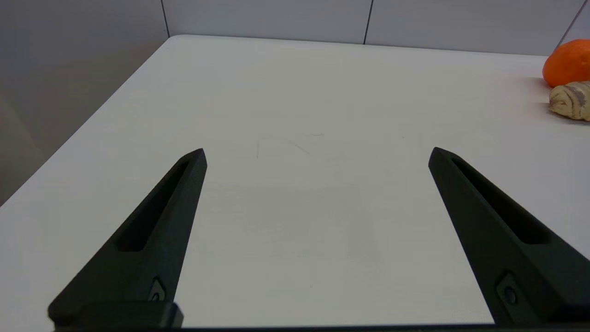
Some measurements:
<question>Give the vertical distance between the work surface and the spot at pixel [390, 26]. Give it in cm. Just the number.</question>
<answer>3.7</answer>
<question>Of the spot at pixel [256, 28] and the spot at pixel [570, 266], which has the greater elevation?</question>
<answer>spot at pixel [570, 266]</answer>
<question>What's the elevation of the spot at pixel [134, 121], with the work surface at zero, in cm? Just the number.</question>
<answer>0.0</answer>
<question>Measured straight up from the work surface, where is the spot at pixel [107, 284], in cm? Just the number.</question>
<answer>13.8</answer>
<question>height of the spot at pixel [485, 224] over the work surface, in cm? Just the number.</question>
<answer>13.6</answer>
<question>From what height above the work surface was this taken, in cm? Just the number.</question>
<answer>20.1</answer>
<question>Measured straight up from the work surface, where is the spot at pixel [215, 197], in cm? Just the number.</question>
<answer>0.0</answer>
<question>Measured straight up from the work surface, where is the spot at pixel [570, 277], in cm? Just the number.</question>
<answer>14.5</answer>
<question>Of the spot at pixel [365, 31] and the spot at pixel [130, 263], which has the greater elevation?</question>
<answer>spot at pixel [130, 263]</answer>
